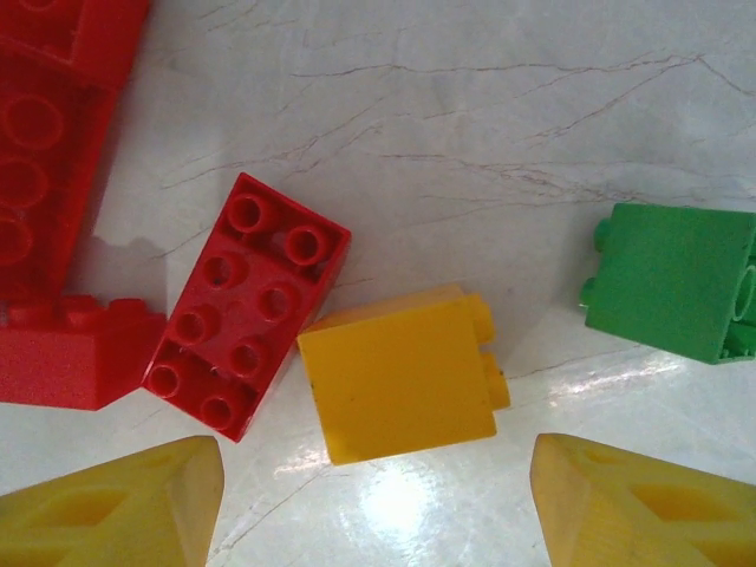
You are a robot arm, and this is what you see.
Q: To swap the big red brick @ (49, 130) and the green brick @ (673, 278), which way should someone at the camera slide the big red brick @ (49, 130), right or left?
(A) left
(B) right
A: B
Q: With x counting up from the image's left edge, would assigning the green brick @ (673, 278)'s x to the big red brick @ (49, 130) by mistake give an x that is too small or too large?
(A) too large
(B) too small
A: A
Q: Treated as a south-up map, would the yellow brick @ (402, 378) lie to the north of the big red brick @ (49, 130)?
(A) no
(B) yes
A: B
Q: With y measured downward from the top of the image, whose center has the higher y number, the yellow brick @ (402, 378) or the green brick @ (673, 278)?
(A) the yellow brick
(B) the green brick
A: A
